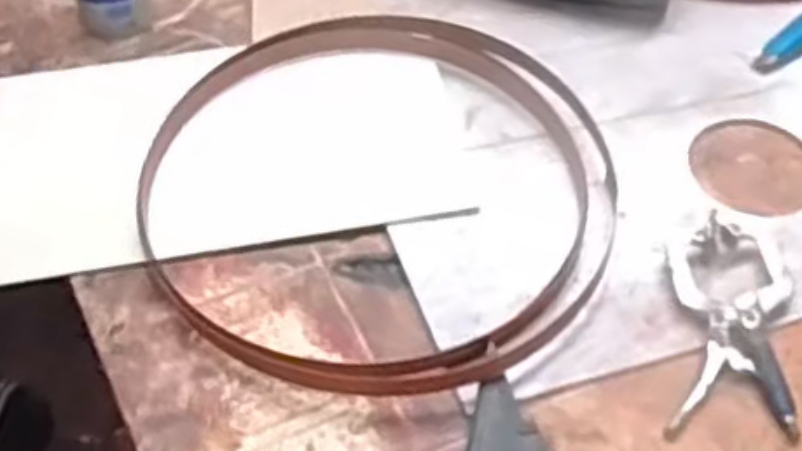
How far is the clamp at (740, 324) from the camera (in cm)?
78.4
